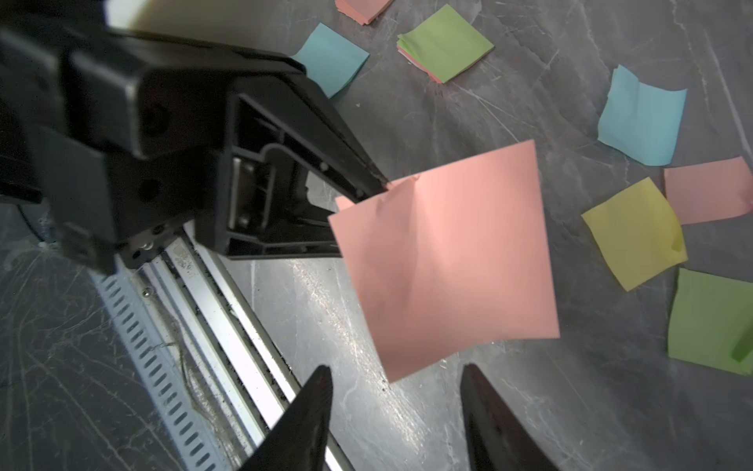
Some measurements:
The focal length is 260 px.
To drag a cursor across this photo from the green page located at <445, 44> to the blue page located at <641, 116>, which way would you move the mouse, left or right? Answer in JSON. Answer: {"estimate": "right"}
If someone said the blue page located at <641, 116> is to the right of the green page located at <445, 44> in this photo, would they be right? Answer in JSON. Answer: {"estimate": "yes"}
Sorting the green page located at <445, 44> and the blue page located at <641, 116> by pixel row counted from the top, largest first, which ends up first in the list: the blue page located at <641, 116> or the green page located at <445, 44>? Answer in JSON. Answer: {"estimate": "the blue page"}
